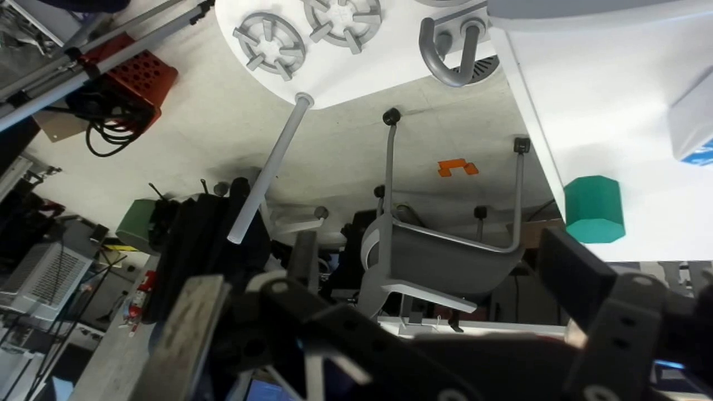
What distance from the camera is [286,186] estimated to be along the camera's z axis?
2203 mm

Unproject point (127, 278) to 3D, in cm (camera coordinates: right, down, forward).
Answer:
(-171.8, 58.2, 305.6)

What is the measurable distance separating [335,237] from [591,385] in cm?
246.4

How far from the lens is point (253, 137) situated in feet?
6.204

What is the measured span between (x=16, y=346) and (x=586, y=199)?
333.5 cm

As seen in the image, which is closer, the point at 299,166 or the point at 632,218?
the point at 632,218

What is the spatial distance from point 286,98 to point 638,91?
2.346ft

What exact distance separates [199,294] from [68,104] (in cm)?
178.7

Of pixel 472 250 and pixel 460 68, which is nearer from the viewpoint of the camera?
pixel 460 68

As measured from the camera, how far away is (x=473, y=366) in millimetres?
86

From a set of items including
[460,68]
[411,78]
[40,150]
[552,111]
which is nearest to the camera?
[552,111]

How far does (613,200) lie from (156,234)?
2157 millimetres

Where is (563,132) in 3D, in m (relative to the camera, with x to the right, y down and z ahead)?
(0.207, -0.069, 0.411)

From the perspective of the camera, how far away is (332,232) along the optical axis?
8.148 feet

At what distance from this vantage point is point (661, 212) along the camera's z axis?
1.574 feet

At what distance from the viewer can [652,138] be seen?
1.278ft

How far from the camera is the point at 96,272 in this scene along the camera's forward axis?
2.937 metres

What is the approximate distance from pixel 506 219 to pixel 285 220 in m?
1.169

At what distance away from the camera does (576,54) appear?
328mm

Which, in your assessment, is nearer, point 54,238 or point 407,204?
point 407,204

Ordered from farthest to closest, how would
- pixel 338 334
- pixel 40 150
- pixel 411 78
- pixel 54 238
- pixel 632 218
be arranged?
pixel 54 238
pixel 40 150
pixel 411 78
pixel 632 218
pixel 338 334

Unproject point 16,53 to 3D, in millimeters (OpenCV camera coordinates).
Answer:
(-1181, -511, 1419)

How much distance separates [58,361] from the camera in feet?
8.672
